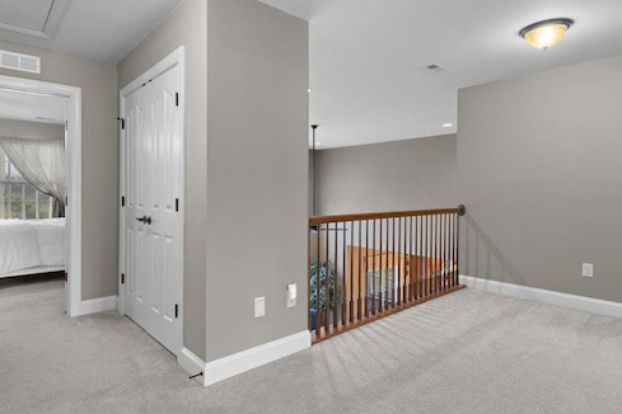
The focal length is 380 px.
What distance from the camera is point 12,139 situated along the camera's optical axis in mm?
6149

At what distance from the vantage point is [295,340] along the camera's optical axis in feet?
8.66

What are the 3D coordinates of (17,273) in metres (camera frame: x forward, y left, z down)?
(4.21, 3.44, 0.78)

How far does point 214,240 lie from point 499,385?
181 centimetres

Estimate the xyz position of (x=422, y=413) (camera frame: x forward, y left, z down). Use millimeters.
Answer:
(1992, -540, 1012)

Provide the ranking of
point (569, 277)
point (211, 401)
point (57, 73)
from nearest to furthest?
point (211, 401), point (57, 73), point (569, 277)

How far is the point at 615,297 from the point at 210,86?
12.9 feet

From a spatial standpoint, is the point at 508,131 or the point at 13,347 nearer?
the point at 13,347

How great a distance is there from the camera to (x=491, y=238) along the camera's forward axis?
4407 millimetres

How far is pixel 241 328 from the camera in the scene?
234 cm

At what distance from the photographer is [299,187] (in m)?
2.66

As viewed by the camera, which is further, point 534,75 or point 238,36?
point 534,75

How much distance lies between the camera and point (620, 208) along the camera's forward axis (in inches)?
143

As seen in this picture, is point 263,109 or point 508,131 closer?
point 263,109

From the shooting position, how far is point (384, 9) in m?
2.61

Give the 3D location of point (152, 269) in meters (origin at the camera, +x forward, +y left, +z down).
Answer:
(2.80, 1.21, 0.47)

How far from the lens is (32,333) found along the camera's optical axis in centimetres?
282

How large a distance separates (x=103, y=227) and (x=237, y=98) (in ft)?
6.72

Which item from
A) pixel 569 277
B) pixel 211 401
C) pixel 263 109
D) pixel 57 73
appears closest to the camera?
pixel 211 401

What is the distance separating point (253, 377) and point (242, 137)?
1.43 m

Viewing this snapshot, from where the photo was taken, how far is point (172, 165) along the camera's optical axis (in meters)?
2.50

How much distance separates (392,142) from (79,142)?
7614 mm

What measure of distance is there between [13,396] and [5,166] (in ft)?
19.5
